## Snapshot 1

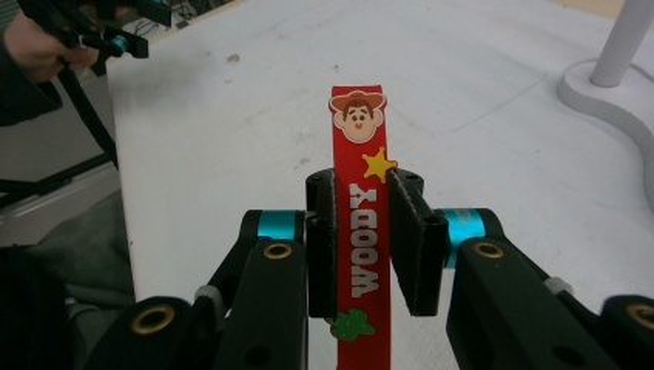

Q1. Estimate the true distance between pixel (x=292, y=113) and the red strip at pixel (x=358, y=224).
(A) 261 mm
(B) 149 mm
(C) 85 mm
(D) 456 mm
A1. (A) 261 mm

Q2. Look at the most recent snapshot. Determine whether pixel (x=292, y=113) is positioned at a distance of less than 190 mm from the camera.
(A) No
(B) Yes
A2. (A) No

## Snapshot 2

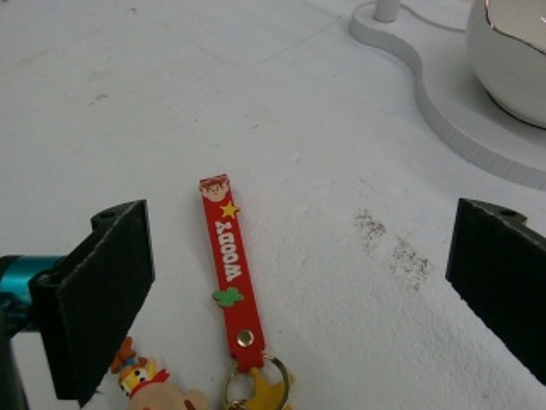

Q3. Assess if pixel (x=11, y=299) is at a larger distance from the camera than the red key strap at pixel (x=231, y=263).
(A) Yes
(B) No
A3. (B) No

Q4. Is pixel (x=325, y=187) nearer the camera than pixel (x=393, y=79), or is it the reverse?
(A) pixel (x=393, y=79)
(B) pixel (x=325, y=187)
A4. (B) pixel (x=325, y=187)

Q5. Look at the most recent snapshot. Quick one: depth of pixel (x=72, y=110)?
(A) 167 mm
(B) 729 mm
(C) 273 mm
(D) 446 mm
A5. (C) 273 mm

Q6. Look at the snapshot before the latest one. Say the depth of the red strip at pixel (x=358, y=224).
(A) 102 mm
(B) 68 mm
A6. (A) 102 mm

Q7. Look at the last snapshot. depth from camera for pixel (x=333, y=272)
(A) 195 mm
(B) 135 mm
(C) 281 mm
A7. (A) 195 mm

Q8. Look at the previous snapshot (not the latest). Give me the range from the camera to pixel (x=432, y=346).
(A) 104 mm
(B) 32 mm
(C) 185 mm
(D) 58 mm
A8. (C) 185 mm

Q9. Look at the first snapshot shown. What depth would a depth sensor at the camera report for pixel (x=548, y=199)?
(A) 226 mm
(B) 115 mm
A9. (A) 226 mm

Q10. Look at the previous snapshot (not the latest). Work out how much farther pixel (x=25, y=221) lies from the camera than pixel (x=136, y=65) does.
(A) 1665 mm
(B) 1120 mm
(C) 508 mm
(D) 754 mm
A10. (D) 754 mm

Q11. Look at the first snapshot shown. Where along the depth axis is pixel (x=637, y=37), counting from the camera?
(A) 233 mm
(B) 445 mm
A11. (A) 233 mm

